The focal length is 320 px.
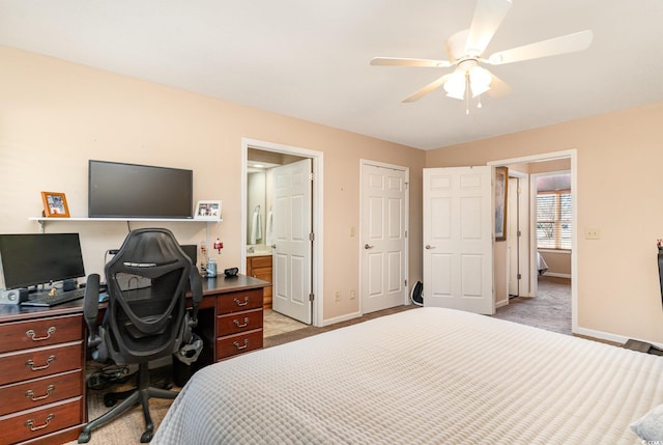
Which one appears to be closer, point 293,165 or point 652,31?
point 652,31

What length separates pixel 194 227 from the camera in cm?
288

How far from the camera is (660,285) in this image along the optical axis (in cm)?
296

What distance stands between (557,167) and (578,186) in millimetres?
2200

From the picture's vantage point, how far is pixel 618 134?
3.37 m

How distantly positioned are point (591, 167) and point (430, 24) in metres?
2.91

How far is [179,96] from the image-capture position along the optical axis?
281cm

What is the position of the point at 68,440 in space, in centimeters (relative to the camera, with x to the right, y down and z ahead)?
(-150, 125, 181)

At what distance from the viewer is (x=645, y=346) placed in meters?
2.43

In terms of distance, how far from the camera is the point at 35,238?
6.46 feet

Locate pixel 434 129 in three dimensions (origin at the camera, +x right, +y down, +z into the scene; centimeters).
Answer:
(131, -119, 402)

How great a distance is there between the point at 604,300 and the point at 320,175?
344 cm

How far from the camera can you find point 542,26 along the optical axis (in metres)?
1.91

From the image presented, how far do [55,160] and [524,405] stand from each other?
3081mm

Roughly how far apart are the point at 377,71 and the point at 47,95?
241 cm

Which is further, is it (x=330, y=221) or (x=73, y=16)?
(x=330, y=221)

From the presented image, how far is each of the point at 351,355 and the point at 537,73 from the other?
262cm

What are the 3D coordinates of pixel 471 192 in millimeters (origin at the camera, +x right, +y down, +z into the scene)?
(1978, -423, 4449)

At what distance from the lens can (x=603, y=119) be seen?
346 centimetres

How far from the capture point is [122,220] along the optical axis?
8.03 feet

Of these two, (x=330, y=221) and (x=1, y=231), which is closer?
(x=1, y=231)

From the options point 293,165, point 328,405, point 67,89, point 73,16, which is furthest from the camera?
point 293,165

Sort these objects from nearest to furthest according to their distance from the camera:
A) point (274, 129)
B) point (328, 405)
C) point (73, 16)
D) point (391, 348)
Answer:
1. point (328, 405)
2. point (391, 348)
3. point (73, 16)
4. point (274, 129)
